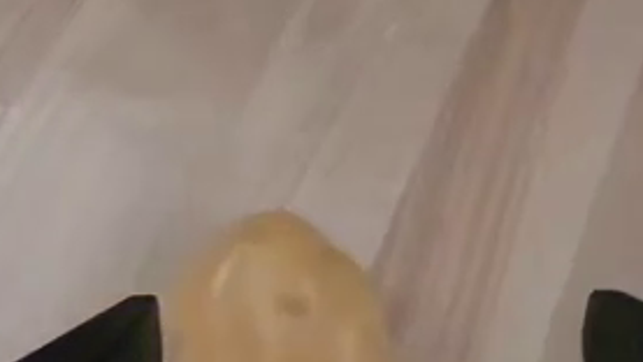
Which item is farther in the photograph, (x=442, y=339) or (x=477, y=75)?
(x=477, y=75)

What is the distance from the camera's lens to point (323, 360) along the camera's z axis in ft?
0.46

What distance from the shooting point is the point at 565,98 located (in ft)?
0.69

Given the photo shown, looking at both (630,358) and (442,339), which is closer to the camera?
(630,358)

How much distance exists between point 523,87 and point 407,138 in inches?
1.50

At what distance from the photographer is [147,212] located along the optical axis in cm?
17.6

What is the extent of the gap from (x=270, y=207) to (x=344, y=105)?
0.112 feet

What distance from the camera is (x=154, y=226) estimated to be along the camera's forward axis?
0.17m

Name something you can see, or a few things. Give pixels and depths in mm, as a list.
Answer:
- potato (282,351): 140 mm

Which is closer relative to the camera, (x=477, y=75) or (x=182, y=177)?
(x=182, y=177)

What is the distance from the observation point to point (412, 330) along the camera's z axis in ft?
0.60

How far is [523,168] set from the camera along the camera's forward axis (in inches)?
7.95

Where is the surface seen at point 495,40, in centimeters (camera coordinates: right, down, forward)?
(4.8, -3.9, 21.2)

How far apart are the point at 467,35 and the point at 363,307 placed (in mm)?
96

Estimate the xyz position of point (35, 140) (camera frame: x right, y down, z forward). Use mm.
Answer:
(-68, -10, 175)

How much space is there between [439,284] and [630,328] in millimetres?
95

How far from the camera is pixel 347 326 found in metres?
0.14

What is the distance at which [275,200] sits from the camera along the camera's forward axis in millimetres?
184
